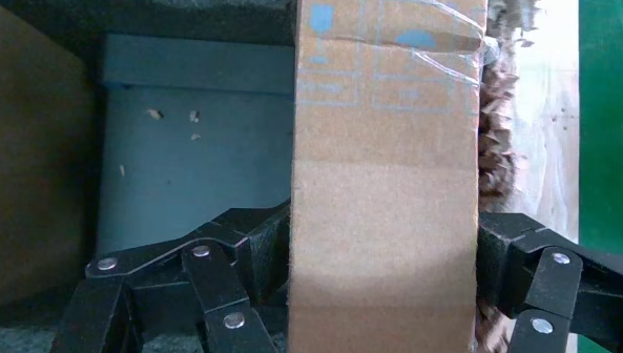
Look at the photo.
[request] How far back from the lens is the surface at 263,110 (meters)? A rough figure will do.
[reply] 0.37
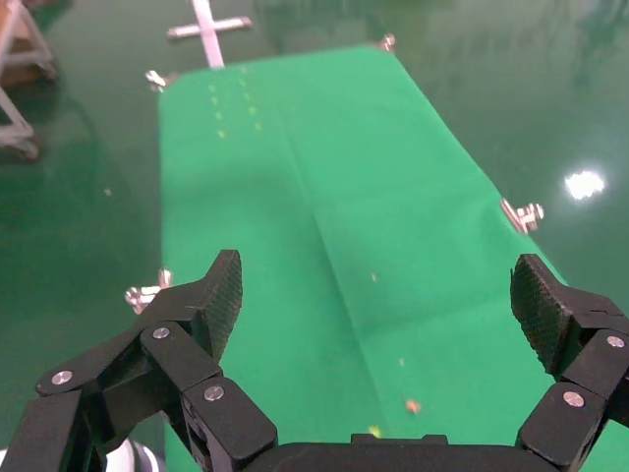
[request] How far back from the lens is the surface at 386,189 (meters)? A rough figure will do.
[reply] 0.80
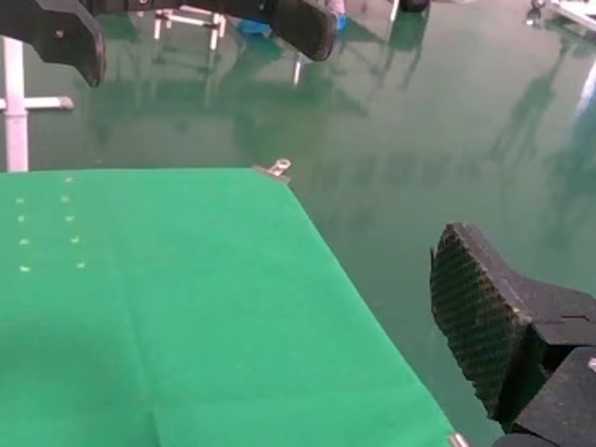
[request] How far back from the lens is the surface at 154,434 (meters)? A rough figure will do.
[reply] 0.78
